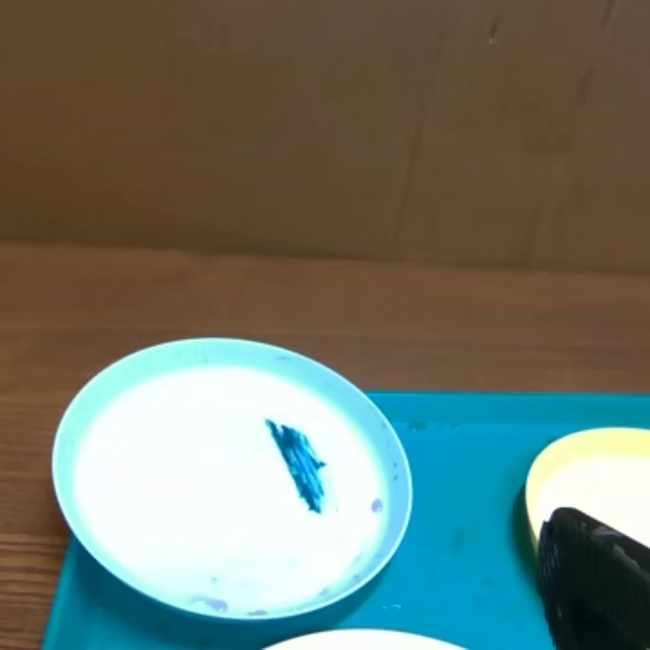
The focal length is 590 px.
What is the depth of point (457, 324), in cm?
50.9
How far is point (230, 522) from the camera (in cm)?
29.4
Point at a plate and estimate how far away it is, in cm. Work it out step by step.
Pixel: (235, 488)
Edges: (55, 479), (408, 479)
Span in the image = 408 - 55 = 353 px
True span ≈ 18.0 cm
Distance = focal length * true span / span in the image = 590 * 18.0 / 353 = 30.1 cm
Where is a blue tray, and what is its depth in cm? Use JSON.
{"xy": [452, 593], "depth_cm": 27.4}
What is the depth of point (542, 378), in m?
0.443
